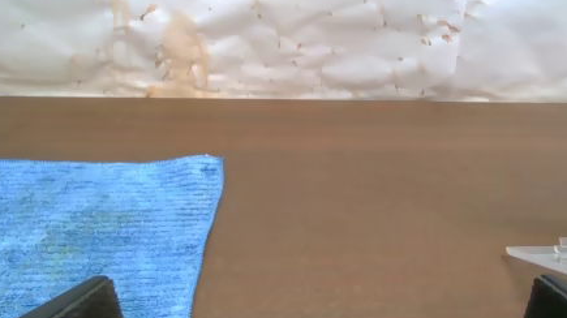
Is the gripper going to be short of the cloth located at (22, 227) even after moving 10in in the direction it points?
no
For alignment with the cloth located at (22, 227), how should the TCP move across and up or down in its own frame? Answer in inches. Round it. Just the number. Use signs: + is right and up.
-10, -6
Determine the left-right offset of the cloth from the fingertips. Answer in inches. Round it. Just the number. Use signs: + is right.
-10
